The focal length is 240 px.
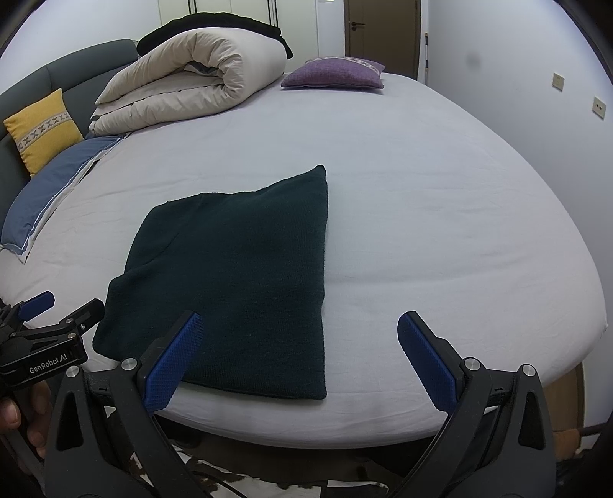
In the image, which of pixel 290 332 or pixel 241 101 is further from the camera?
pixel 241 101

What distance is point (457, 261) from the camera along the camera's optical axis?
24.8 centimetres

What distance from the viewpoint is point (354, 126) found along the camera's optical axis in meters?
0.509

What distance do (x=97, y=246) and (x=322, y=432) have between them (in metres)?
0.444

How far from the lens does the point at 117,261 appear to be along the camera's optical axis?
0.954ft

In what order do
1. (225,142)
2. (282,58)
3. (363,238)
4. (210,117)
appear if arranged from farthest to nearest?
(282,58) → (210,117) → (225,142) → (363,238)

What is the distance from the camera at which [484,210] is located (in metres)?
0.299

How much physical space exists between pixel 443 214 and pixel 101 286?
0.515 metres

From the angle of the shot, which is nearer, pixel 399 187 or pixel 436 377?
pixel 436 377

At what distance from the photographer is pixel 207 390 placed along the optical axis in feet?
0.586

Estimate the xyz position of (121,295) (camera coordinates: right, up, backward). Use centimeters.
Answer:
(-19.2, -5.0, -20.5)

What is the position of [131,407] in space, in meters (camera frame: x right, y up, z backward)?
(-0.047, -0.045, -0.044)

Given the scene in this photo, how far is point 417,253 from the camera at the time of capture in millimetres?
263

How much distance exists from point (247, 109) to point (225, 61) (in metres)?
0.192

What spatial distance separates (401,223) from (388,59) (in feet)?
9.131

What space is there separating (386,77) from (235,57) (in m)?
0.846

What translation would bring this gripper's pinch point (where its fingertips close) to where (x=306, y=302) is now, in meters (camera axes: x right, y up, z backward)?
(0.007, -0.009, -0.077)

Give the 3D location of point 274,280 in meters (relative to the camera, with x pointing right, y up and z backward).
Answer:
(-0.022, -0.028, -0.218)

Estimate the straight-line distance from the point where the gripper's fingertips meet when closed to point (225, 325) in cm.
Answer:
9.7

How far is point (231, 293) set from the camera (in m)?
0.214

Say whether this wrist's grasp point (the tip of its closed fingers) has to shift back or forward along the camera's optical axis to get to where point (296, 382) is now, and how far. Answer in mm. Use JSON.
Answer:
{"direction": "forward", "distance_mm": 40}

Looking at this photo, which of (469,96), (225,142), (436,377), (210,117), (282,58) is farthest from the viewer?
(469,96)

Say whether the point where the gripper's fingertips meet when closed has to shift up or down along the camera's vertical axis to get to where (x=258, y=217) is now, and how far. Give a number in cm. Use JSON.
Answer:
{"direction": "up", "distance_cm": 7.3}

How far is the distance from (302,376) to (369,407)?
2.59 inches

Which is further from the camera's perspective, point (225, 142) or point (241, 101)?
point (241, 101)

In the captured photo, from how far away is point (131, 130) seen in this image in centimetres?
75.6

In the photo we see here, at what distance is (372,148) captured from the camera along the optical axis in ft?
1.411
